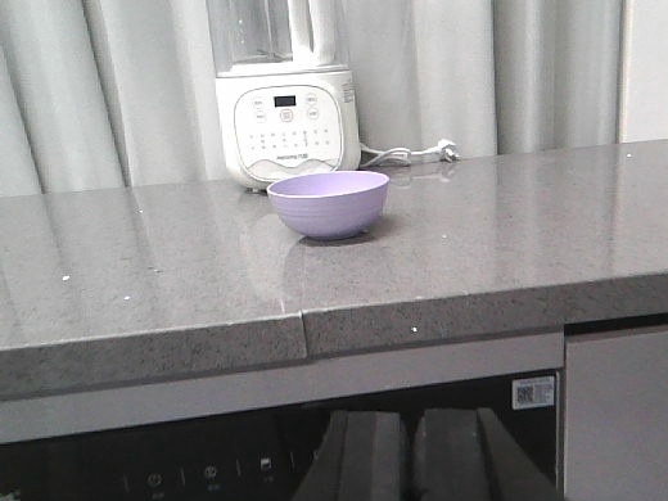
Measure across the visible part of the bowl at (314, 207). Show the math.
True size ≈ 11.4 cm
Endpoints: (277, 211), (384, 200)
Apparent size = sqrt((384 - 277)^2 + (211 - 200)^2) = 108 px
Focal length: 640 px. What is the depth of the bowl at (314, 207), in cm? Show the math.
Depth = focal length * true size / apparent size = 640 * 11.4 / 108 = 67.6 cm
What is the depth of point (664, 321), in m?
0.585
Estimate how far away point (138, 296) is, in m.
0.576
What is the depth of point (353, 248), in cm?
66.9
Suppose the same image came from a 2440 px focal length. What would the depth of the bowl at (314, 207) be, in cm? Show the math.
Depth = focal length * true size / apparent size = 2440 * 11.4 / 108 = 257.6 cm
